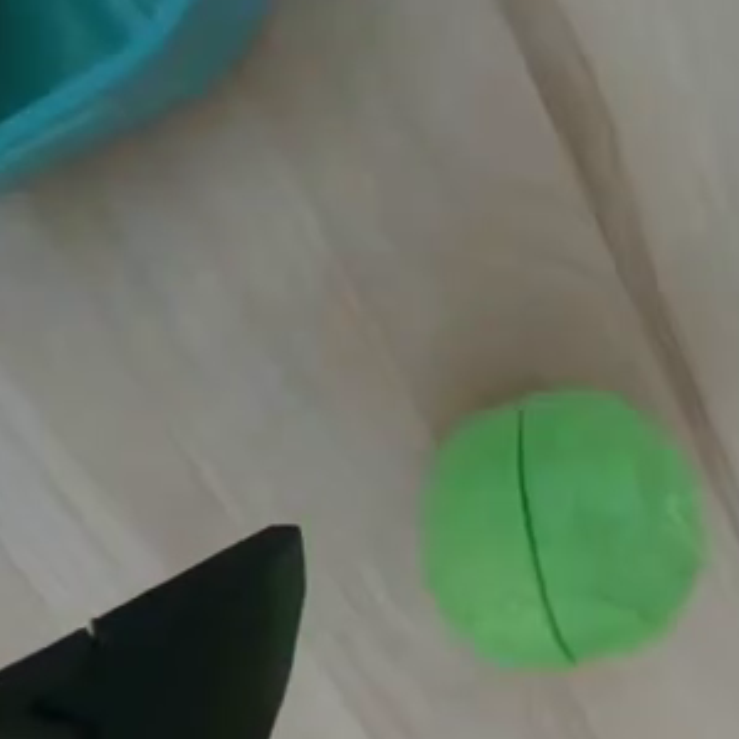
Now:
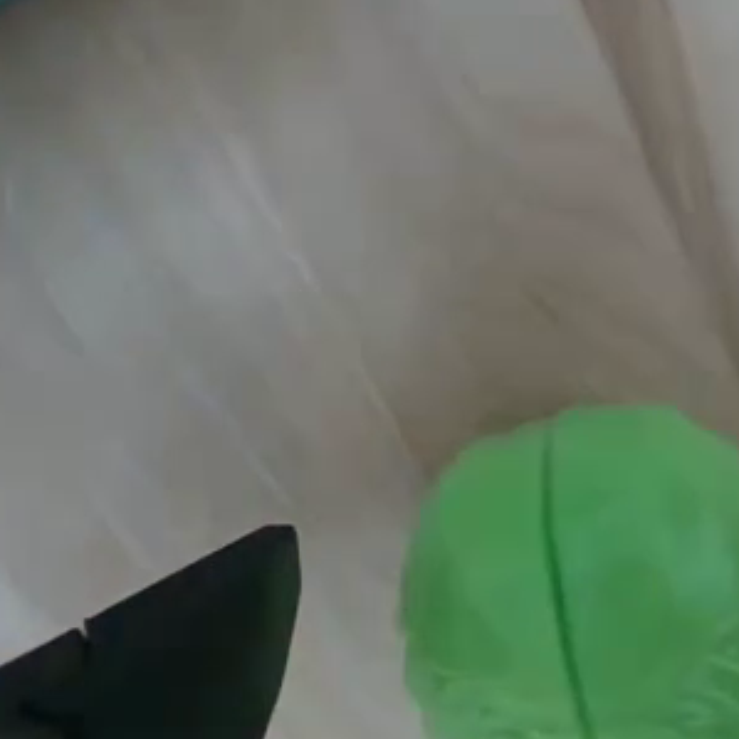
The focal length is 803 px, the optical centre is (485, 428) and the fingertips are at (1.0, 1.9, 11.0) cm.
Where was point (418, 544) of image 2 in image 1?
[429, 485]
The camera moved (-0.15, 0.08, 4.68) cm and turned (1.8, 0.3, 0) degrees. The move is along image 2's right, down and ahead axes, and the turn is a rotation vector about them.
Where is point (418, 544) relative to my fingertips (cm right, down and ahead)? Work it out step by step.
In image 1: (429, 485)
Lens distortion: small
With the camera's turn undone = (429, 485) rotated by (-1.8, -0.3, 0) degrees = (425, 510)
Disparity in y = 510 - 544 = -34 px
Pixels from centre = 510 - 428 = 82 px
Depth = (focal length * move down - pixels from centre * move ahead) / disparity = (803 * 0.08 - 82 * 4.68) / (-34) = (64.24 - 383.76) / (-34) = -319.52 / (-34) = 9.4 cm
Right of the camera = (x - centre x) * depth / focal length = (418 - 485) * 9.4 / 803 = -0.8 cm
Down from the camera = (y - centre y) * depth / focal length = (544 - 428) * 9.4 / 803 = 1.4 cm
Offset = (right, down, depth) - fingertips = (-0.8, 1.4, 9.4) - (1.0, 1.9, 11.0) = (-1.8, -0.5, -1.6) cm
Between the fingers? maybe
